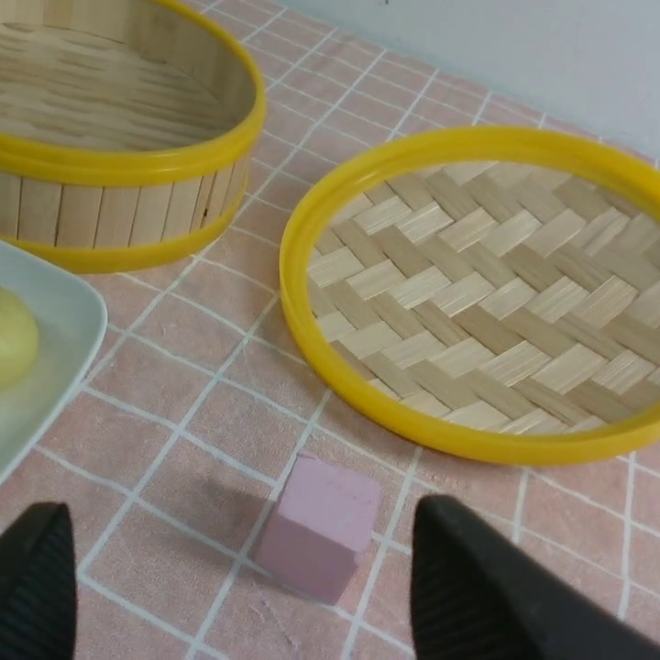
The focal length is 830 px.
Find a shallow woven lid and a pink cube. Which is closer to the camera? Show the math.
Shallow woven lid: at (506, 294), depth ≈ 44.0 cm
Pink cube: at (311, 553), depth ≈ 29.8 cm
Compare the depths: 29.8 < 44.0
Closer to the camera: pink cube
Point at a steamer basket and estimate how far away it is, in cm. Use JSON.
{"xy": [58, 115], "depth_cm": 47.1}
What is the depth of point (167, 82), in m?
0.529
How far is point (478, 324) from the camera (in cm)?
42.9
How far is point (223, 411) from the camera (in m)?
0.369
